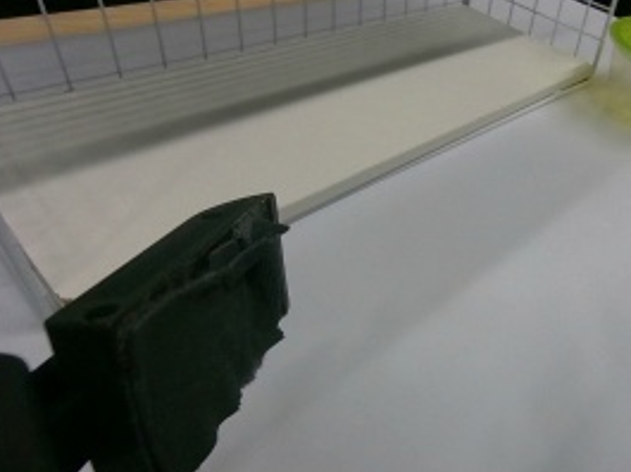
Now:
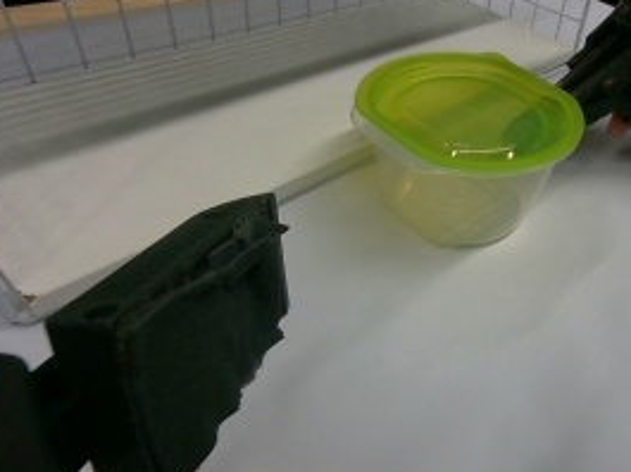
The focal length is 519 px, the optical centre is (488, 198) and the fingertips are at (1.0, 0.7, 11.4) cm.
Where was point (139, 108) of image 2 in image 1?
[171, 117]
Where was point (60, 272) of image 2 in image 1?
[95, 277]
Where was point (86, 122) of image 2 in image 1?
[121, 130]
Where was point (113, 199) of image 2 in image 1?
[146, 206]
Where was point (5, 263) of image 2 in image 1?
[44, 267]
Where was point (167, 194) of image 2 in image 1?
[198, 202]
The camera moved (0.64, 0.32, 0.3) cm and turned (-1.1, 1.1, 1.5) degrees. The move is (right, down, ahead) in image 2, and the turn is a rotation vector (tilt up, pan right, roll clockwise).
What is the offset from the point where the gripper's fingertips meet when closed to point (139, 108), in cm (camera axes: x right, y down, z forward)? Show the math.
Same point in image 1: (171, 117)
Lens distortion: small
With the camera's turn undone = (171, 117) rotated by (1.1, -1.1, -1.5) degrees = (154, 114)
Shift in x = 154 − 139 = 15 px
Pixels from centre = 154 − 488 = -334 px
Depth = (focal length × move right − pixels from centre × move ahead) ÷ shift = (519 × 0.64 − (-334) × 0.3) ÷ 15 = (332.16 − (-100.2)) ÷ 15 = 432.36 ÷ 15 = 28.8 cm
Right of the camera ≈ -19.6 cm
Down from the camera ≈ -5.1 cm
From the fingertips = (right, down, depth) − fingertips = (-19.6, -5.1, 28.8) − (1.0, 0.7, 11.4) = (-20.6, -5.8, 17.4) cm
Between the fingers? no
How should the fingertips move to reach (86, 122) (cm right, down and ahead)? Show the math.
Same point in image 1: (121, 130)
Lens distortion: small
With the camera's turn undone = (121, 130) rotated by (1.1, -1.1, -1.5) degrees = (103, 129)
Shift in x = 103 − 86 = 17 px
Pixels from centre = 103 − 488 = -385 px
Depth = (focal length × move right − pixels from centre × move ahead) ÷ shift = (519 × 0.64 − (-385) × 0.3) ÷ 17 = (332.16 − (-115.5)) ÷ 17 = 447.66 ÷ 17 = 26.3 cm
Right of the camera ≈ -20.6 cm
Down from the camera ≈ -3.9 cm
From the fingertips = (right, down, depth) − fingertips = (-20.6, -3.9, 26.3) − (1.0, 0.7, 11.4) = (-21.6, -4.6, 14.9) cm
Between the fingers? no
